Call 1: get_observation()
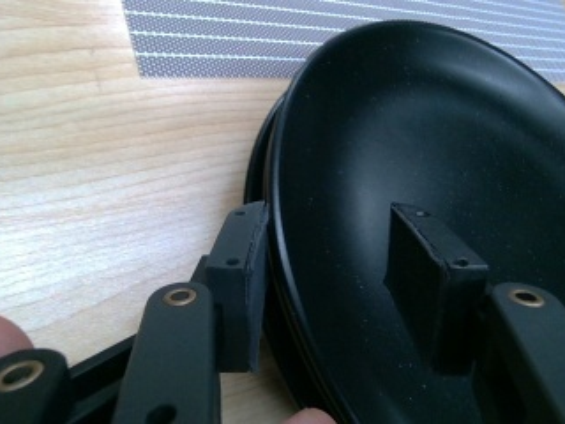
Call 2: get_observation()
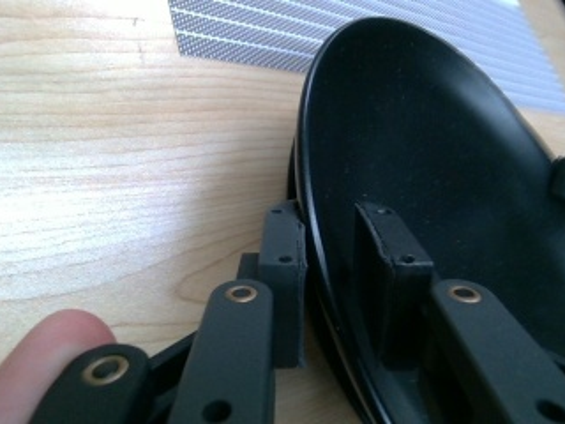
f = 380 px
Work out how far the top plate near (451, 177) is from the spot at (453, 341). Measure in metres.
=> 0.162 m.
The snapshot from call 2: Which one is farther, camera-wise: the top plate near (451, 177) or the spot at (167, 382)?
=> The top plate near (451, 177).
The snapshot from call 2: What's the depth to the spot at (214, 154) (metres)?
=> 0.163 m.
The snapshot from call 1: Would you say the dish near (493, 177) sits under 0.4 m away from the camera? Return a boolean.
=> True
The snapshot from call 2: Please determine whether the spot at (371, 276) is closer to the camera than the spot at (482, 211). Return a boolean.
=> True
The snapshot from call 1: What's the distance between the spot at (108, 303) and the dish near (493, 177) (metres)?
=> 0.192 m.
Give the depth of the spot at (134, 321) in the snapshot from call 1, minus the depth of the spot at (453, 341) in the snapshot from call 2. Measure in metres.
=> 0.071 m.
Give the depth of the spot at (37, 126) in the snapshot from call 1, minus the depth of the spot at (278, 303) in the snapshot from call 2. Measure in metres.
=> 0.067 m.
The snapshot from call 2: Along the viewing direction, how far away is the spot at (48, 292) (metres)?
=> 0.116 m.
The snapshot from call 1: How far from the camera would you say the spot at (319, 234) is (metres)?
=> 0.138 m.
